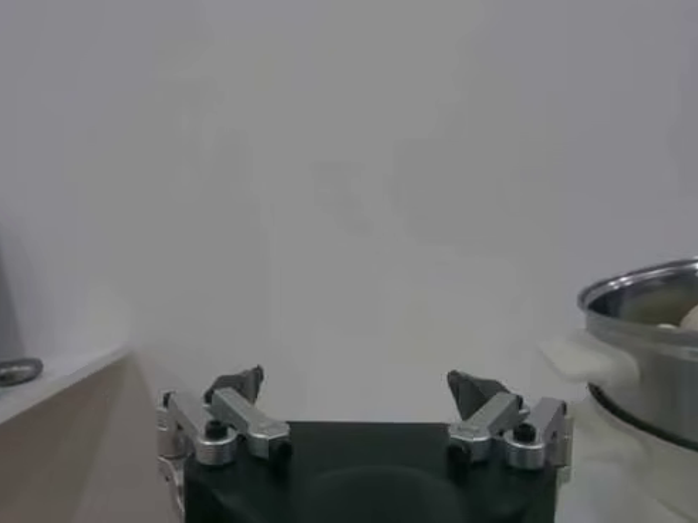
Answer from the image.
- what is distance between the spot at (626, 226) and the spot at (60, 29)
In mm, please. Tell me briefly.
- About 886 millimetres apart.
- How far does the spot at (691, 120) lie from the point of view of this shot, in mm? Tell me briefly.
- 640 millimetres or so.
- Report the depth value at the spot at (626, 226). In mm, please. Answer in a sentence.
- It's about 660 millimetres away.
